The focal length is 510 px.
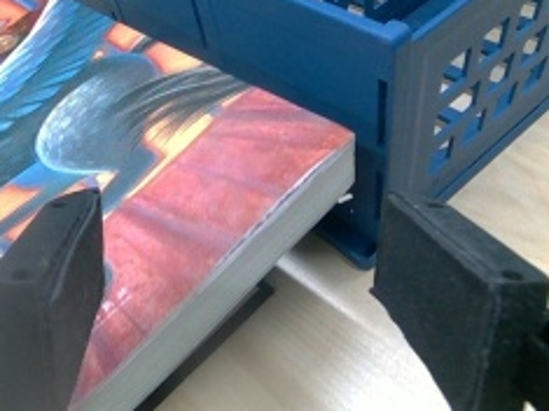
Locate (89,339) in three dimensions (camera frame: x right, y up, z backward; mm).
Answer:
(-40, -30, -107)

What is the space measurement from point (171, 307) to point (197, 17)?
117 mm

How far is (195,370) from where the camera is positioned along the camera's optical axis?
0.580 feet

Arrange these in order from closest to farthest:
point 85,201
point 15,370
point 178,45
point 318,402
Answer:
point 15,370, point 85,201, point 318,402, point 178,45

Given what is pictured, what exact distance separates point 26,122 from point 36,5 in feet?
0.236

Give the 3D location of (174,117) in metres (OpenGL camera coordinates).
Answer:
(-0.030, 0.026, -0.147)

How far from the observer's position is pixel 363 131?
153mm

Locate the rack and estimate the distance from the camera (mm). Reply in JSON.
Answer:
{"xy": [356, 43], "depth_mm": 131}

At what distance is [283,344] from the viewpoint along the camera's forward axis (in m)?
0.179

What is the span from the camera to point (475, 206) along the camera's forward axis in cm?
20.6

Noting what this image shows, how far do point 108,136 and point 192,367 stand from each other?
0.086 metres

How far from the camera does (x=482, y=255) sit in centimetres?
8.0

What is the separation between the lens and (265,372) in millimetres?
174

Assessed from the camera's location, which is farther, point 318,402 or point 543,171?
point 543,171

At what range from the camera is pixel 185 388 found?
17.3 cm

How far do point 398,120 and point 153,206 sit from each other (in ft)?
0.229

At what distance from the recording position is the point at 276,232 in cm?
12.7

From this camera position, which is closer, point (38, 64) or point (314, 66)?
point (314, 66)
